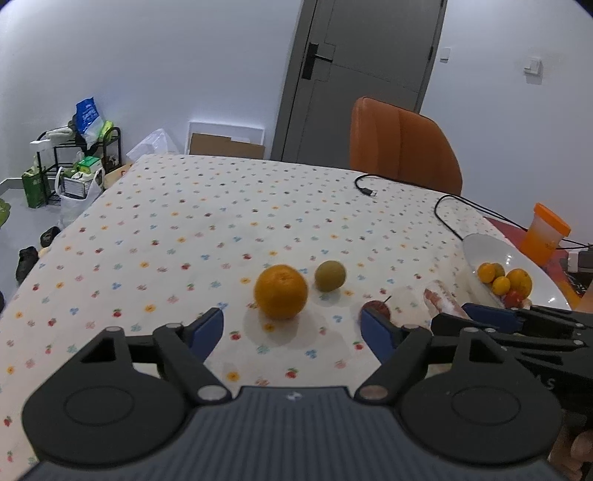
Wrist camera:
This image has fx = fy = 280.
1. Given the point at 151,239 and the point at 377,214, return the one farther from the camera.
point at 377,214
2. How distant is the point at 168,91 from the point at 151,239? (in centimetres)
153.2
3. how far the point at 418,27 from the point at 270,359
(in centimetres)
195.1
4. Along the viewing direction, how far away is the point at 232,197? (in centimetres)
33.8
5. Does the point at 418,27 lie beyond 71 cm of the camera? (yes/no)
Yes
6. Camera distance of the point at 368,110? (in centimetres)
56.9
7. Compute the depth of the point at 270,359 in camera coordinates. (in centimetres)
16.9
